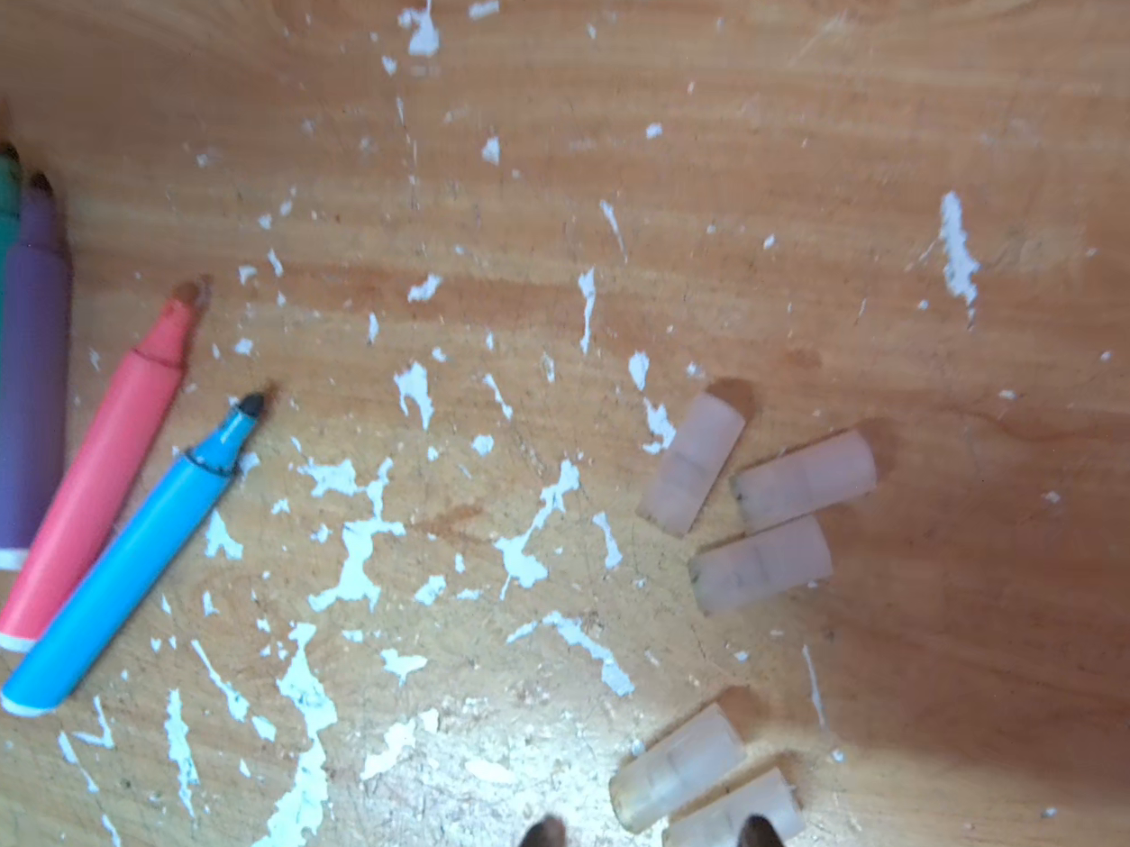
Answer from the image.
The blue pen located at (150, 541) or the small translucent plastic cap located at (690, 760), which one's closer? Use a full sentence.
Measured from the camera, the closer of the small translucent plastic cap located at (690, 760) and the blue pen located at (150, 541) is the small translucent plastic cap.
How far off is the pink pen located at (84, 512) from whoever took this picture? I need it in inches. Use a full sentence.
The pink pen located at (84, 512) appears at a camera distance of 7.6 in.
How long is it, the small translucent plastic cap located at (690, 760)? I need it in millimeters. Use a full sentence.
The longest side of the small translucent plastic cap located at (690, 760) is approximately 37 mm.
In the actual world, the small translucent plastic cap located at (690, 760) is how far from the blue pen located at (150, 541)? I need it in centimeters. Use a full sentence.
The straight-line distance between the small translucent plastic cap located at (690, 760) and the blue pen located at (150, 541) is 17.5 cm.
